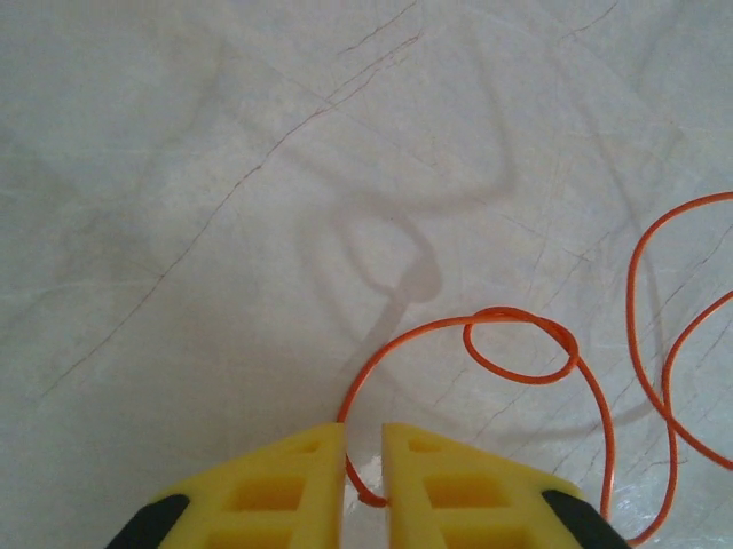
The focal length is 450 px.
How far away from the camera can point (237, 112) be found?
0.315ft

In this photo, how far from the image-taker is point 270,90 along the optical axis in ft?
0.322

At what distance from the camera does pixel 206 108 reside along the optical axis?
0.308 feet

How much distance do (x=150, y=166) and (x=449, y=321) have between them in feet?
0.255

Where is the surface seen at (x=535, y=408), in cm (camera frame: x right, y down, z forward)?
(4.9, 3.7, 12.6)

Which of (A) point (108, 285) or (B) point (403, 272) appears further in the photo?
(B) point (403, 272)

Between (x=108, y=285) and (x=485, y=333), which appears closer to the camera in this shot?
(x=108, y=285)

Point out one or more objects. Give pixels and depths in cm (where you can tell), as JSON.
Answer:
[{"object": "desk", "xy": [172, 172], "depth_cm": 9.2}, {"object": "orange cable", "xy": [510, 310]}]

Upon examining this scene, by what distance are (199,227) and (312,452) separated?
51mm

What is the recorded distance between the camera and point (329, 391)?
105mm

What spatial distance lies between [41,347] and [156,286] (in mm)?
23

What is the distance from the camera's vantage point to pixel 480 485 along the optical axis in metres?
0.070

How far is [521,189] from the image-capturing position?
0.398 feet

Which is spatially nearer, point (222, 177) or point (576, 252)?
point (222, 177)

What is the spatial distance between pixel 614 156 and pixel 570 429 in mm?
82

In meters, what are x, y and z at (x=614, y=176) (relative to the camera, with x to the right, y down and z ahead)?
(0.076, -0.030, 0.132)

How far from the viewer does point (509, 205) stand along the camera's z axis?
0.394 feet

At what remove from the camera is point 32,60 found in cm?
8.3
